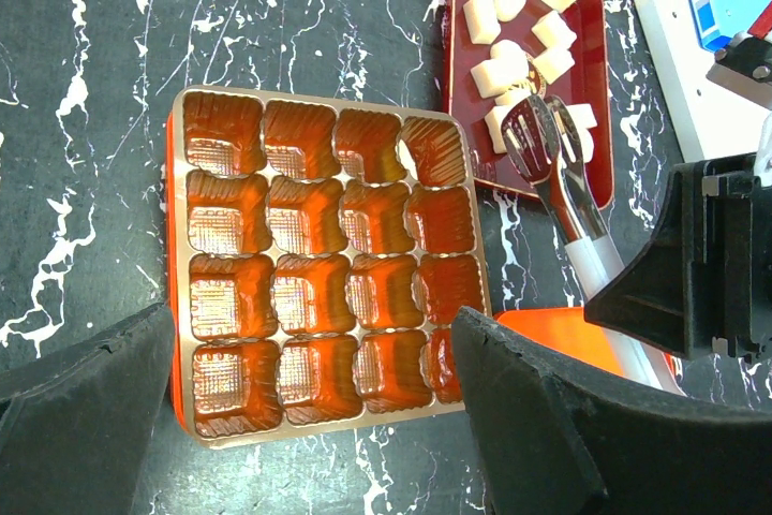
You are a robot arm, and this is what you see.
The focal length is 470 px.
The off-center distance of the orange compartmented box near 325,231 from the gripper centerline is 0.007 m right.
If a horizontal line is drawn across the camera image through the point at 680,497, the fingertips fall above it.
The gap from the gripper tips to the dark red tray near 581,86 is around 0.414 m.
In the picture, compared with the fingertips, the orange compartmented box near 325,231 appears higher.
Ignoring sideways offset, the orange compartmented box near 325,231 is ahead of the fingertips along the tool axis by 0.115 m.
